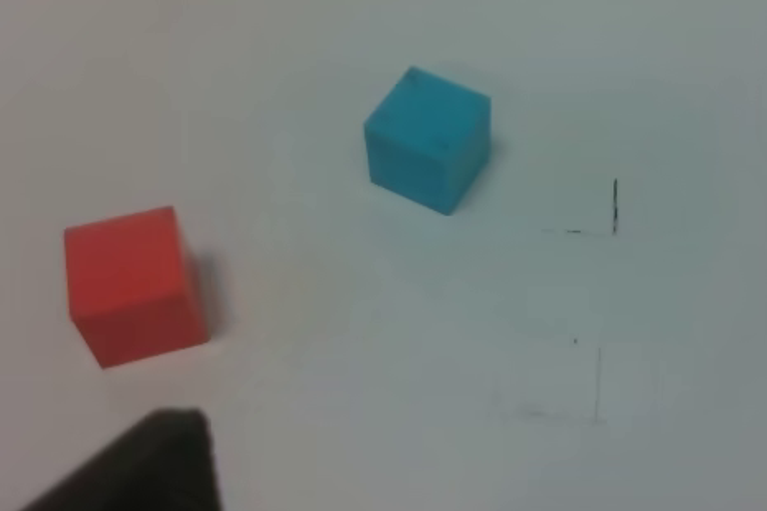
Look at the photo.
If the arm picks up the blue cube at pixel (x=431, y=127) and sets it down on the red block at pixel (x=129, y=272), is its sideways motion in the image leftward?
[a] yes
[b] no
a
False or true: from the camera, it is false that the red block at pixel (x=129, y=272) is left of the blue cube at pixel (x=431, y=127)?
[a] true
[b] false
b
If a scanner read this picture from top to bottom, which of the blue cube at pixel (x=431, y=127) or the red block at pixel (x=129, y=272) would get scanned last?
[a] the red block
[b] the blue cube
a
